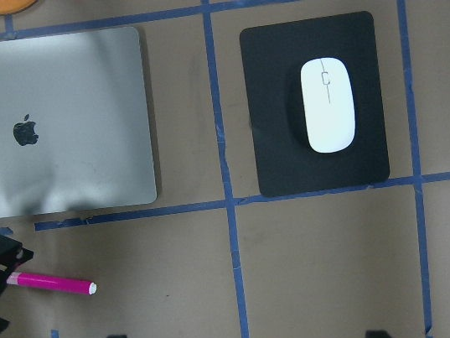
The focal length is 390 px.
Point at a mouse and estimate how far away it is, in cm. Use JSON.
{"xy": [326, 85], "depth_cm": 45.9}
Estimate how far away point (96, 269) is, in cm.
50.3
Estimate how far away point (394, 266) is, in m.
0.501
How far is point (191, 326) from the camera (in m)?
0.509
